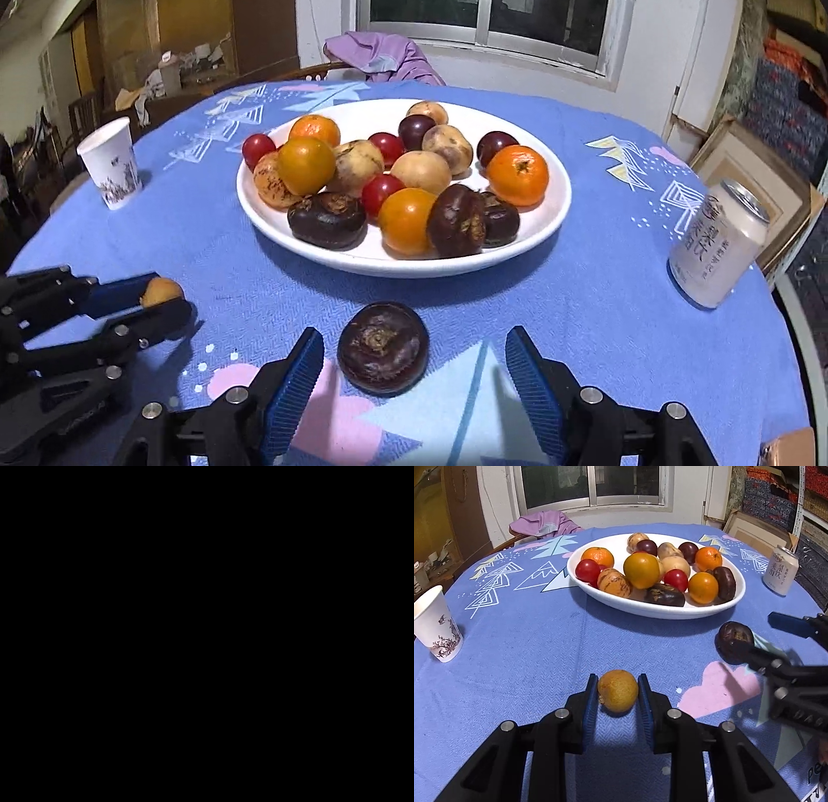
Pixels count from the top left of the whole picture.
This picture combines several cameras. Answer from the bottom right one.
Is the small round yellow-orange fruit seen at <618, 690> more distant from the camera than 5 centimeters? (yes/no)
yes
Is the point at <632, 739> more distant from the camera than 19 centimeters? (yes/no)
no
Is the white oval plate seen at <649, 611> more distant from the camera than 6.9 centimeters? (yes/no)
yes
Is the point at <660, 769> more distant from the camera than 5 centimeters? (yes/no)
yes
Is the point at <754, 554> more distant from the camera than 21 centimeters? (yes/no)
yes
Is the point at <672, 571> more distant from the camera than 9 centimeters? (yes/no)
yes
